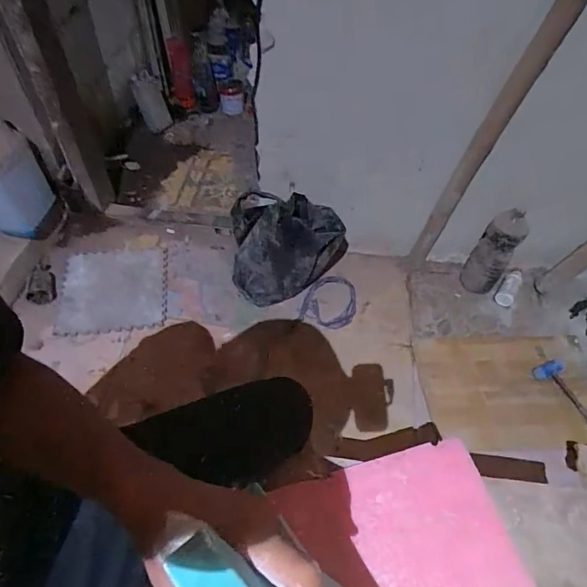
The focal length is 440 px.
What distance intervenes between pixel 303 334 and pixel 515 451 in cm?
59.8

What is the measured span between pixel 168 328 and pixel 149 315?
0.229ft

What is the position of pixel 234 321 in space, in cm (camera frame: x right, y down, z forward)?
(-17.0, 8.1, 126.2)

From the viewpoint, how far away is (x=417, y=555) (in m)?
0.58

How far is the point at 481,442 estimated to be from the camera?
1068 millimetres

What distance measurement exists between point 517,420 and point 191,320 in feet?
2.92

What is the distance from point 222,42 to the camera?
6.136 feet

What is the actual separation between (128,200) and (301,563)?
147.6 centimetres

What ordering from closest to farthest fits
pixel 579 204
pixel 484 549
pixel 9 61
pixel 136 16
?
pixel 484 549 → pixel 9 61 → pixel 579 204 → pixel 136 16

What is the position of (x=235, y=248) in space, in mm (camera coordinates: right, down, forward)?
(-180, -139, 1364)

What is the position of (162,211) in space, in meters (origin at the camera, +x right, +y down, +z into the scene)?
(-0.439, -0.276, 1.480)

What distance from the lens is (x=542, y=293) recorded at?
1344mm

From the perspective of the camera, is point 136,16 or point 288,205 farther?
point 136,16

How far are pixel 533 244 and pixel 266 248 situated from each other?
80.2 centimetres

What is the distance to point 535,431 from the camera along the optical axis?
3.570ft

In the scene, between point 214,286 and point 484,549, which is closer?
point 484,549

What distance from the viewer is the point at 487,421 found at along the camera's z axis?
109.2 centimetres

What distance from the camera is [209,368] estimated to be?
46.46 inches

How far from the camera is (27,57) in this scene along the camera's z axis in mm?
1066

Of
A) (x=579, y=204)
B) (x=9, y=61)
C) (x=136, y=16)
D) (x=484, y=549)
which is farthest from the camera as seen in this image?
(x=136, y=16)

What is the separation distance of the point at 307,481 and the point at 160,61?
178.2 cm

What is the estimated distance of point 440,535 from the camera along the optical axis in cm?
58.9

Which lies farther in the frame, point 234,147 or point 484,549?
point 234,147
